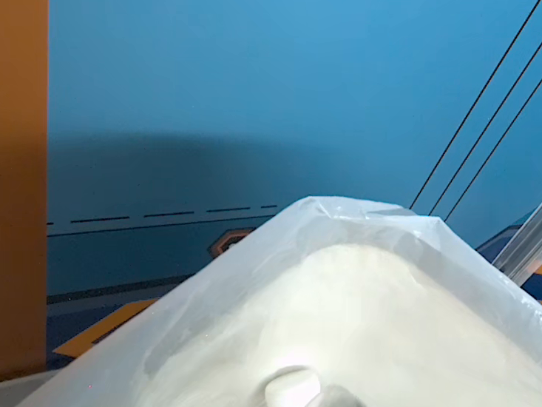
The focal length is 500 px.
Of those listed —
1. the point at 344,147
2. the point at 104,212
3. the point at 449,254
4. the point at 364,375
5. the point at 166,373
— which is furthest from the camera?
the point at 344,147

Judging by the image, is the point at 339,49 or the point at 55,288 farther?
the point at 55,288

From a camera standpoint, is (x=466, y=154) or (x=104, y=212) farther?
(x=466, y=154)

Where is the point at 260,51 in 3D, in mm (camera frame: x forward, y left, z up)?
(316, 3, 86)

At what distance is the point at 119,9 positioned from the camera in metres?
0.275

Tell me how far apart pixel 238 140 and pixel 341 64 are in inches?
3.44

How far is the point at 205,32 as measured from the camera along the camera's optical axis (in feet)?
0.974

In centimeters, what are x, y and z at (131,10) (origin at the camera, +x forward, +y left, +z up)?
(27.6, 6.5, 9.0)

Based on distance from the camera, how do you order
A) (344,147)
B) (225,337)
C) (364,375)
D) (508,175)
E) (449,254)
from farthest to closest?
(508,175)
(344,147)
(364,375)
(449,254)
(225,337)

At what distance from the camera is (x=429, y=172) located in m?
0.476

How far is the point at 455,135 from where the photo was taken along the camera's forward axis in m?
0.446

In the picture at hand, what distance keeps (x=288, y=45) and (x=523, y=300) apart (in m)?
0.200

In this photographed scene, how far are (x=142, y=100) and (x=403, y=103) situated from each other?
0.192 meters

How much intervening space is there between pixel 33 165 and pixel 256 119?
130 mm

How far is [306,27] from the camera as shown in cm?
31.4

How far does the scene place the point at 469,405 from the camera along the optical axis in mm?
254

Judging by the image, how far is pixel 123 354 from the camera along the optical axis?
15.9 centimetres

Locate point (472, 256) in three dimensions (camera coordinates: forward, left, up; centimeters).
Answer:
(22.8, -9.9, -2.4)

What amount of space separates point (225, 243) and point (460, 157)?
24.0cm

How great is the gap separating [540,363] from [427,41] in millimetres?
228

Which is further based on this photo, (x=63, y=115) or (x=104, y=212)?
(x=104, y=212)

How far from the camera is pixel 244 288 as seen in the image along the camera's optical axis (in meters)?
0.198

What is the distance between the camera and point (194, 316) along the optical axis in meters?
0.181
